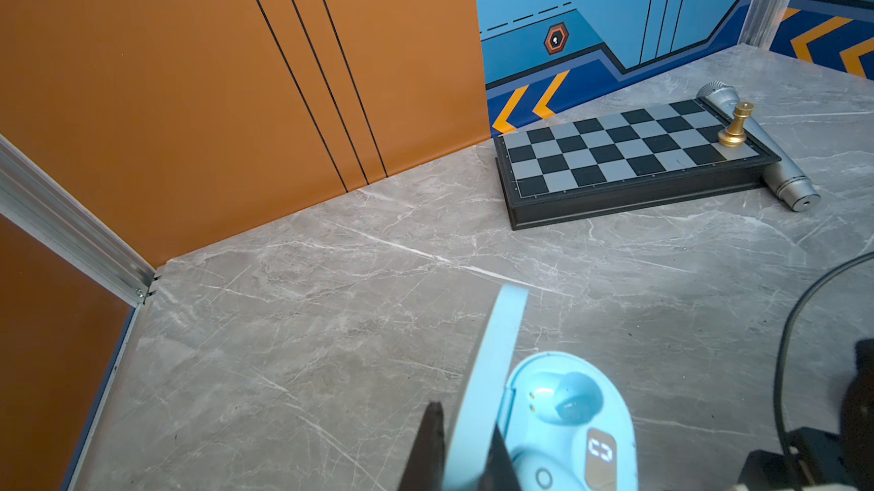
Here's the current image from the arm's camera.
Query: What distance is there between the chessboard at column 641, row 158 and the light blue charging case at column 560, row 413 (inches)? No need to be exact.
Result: 16 inches
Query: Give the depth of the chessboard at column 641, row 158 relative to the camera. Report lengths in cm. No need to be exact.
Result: 44 centimetres
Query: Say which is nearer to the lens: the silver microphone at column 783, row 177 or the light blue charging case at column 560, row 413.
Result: The light blue charging case
